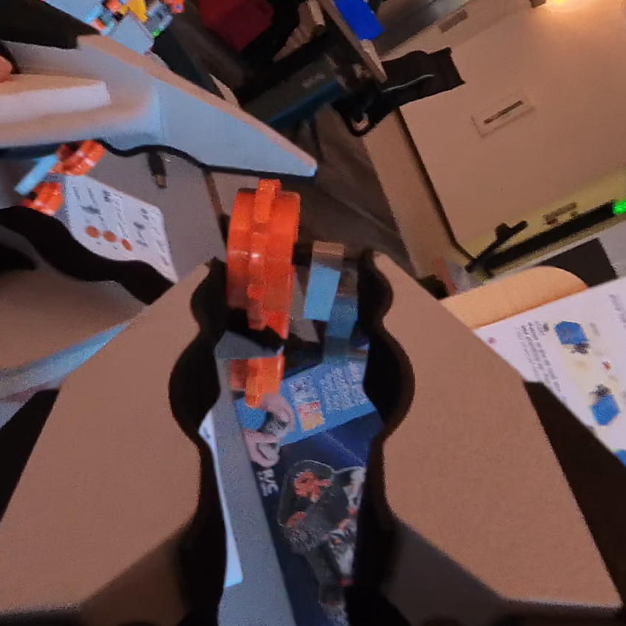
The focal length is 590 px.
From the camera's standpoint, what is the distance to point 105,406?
8.9 centimetres

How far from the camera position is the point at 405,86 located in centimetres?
318.3

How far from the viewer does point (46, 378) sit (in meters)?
0.133

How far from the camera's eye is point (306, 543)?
0.532 m

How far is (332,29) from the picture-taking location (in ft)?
7.846

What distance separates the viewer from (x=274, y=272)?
14.0cm

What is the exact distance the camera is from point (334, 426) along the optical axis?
21.01 inches

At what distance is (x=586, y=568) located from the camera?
67mm
